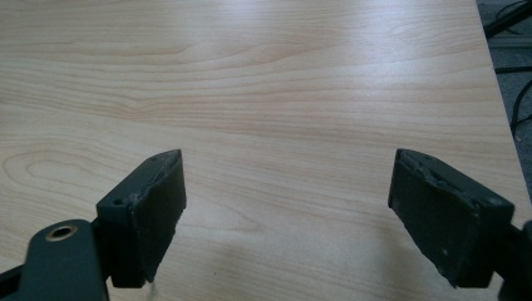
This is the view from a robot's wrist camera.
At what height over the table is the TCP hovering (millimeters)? Roughly 19 millimeters.
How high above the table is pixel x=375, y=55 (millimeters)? Roughly 0 millimeters.
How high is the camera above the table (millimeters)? Roughly 113 millimeters.
